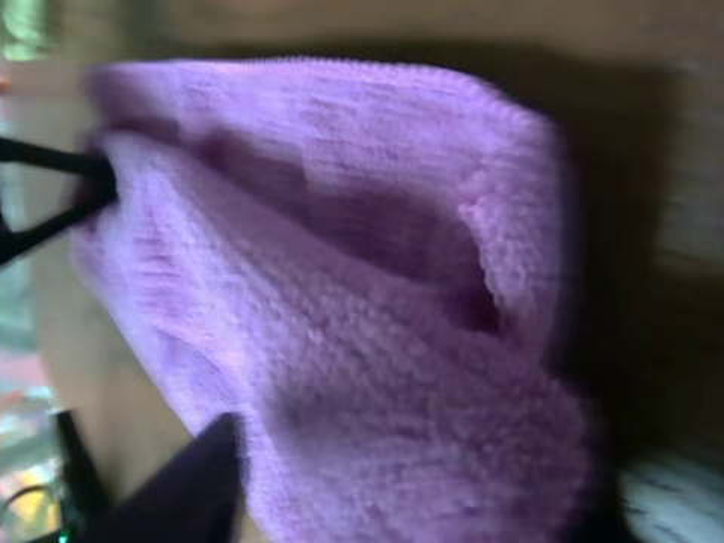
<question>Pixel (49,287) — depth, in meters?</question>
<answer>Roughly 0.556 m from the viewpoint.</answer>
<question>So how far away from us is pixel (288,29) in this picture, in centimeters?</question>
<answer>The depth is 12.6 cm.</answer>
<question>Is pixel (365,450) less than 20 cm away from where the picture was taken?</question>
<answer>yes</answer>
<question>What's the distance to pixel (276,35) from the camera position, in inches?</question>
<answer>Maybe 5.2 in.</answer>
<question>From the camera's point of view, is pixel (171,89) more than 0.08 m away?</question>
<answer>yes</answer>
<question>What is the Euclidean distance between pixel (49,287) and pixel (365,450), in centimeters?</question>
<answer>The distance is about 59.6 cm.</answer>
